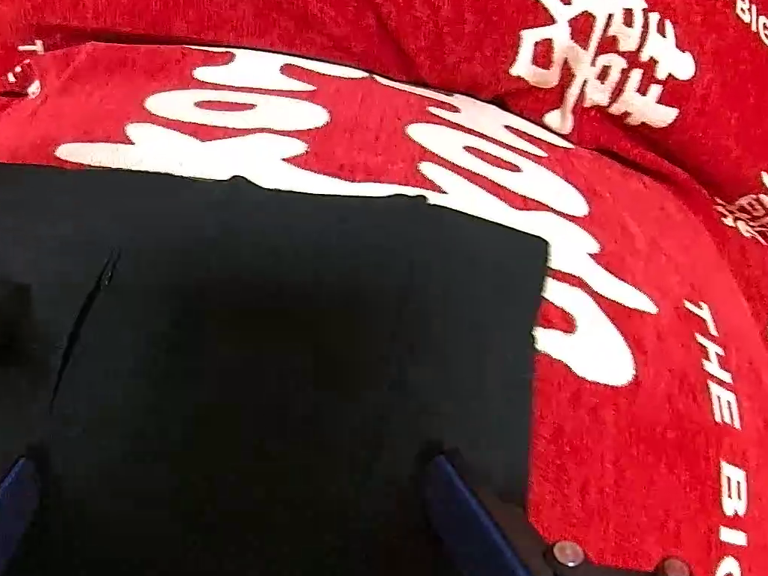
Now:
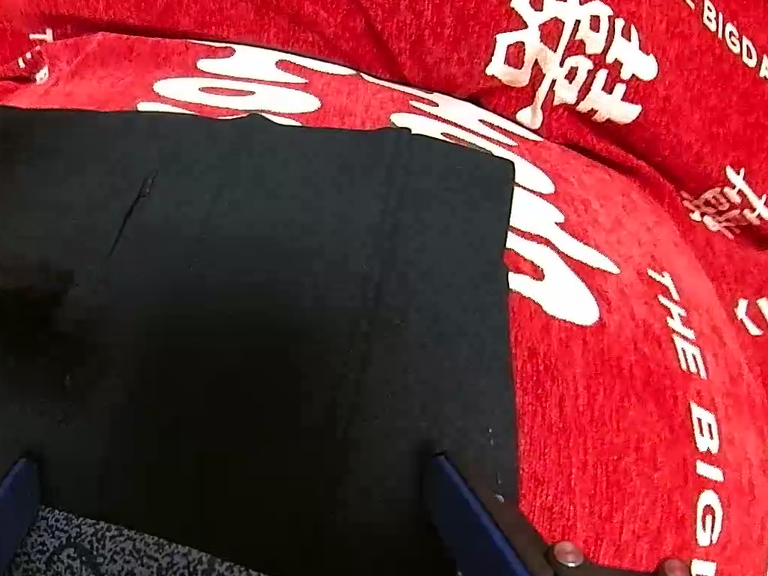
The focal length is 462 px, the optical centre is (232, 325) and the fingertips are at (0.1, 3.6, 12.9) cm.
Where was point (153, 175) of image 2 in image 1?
[120, 250]
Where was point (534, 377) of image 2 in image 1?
[558, 460]
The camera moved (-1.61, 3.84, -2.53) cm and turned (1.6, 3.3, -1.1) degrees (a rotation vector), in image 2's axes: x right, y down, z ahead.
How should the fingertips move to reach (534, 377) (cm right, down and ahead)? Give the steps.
Match in image 1: (558, 460)
Lens distortion: too large to triangulate
Estimated depth: about 18.3 cm
Right of the camera: about 14.3 cm
Down from the camera: about 2.5 cm
Offset = (right, down, depth) - fingertips = (14.3, 2.5, 18.3) - (0.1, 3.6, 12.9) = (14.2, -1.1, 5.4) cm
Between the fingers? no
